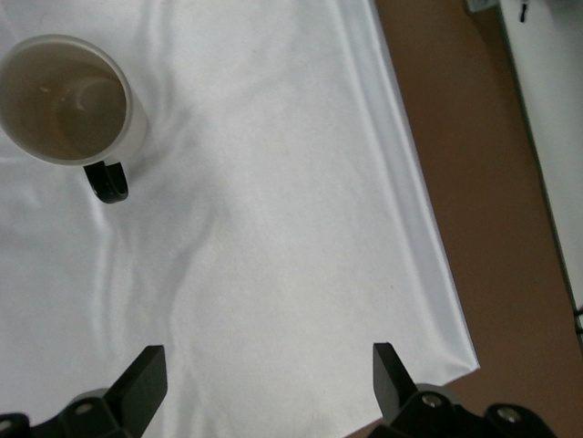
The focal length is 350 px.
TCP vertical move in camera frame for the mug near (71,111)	Up
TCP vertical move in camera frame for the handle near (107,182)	Up
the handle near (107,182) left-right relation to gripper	Left
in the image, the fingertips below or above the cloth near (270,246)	Below
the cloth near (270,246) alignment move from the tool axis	Left: 13 millimetres, up: 5 millimetres
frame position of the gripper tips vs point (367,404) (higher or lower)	Higher
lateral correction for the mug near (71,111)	Left
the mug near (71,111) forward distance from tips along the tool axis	184 millimetres
